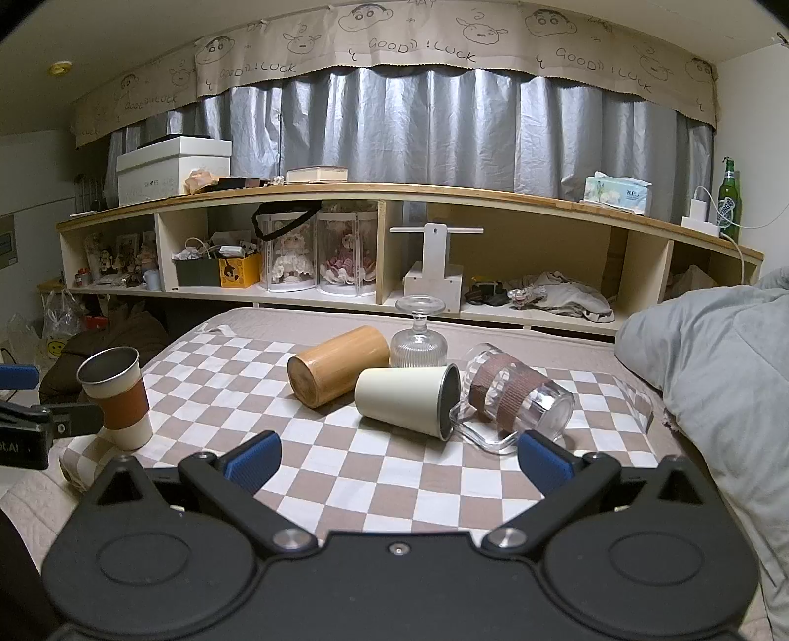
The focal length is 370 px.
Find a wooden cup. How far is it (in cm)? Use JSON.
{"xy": [324, 373], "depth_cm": 42.3}
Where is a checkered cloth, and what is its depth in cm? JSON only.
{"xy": [351, 470], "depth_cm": 35.4}
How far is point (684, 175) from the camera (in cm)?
86.3
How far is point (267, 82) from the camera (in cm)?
96.2
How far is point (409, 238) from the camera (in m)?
1.00
